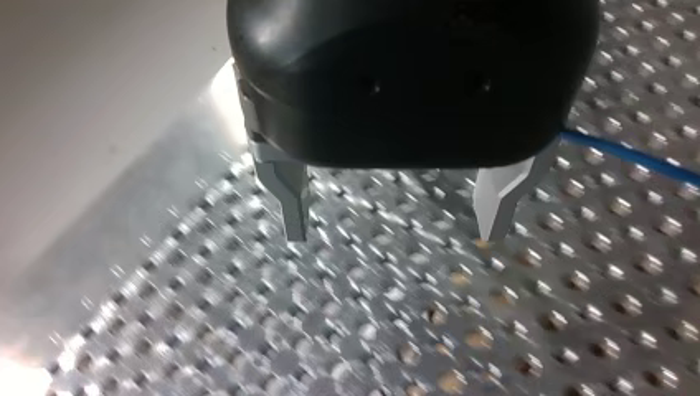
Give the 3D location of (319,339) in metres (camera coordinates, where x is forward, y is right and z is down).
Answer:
(0.210, -0.015, 0.052)

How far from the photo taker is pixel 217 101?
0.298m

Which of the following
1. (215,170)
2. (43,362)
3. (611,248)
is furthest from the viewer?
(215,170)

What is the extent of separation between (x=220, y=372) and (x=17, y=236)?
153 millimetres

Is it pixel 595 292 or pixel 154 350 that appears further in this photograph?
pixel 154 350

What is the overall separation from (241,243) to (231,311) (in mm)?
34

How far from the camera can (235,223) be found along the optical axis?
249mm

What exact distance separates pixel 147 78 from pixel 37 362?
0.604ft

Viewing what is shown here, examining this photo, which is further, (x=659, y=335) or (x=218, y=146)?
(x=218, y=146)

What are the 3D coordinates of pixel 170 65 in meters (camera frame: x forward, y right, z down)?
(0.330, -0.121, -0.097)

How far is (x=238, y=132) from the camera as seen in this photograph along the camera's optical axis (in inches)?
11.06

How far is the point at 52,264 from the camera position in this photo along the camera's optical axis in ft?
0.847

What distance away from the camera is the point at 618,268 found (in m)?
0.200

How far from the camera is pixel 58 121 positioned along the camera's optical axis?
32.1cm

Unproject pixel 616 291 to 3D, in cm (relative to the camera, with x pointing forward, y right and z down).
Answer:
(19.6, 10.1, 3.0)

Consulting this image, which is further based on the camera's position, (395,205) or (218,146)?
(218,146)

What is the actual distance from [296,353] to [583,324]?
0.373ft

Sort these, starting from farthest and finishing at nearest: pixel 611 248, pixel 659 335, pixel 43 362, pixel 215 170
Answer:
pixel 215 170 → pixel 43 362 → pixel 611 248 → pixel 659 335

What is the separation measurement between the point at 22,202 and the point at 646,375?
32.1 centimetres

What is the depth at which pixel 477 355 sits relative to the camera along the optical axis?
0.636ft

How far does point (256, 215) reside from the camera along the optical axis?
0.249 m

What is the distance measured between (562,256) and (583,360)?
0.043m

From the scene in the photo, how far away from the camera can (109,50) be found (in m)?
0.354
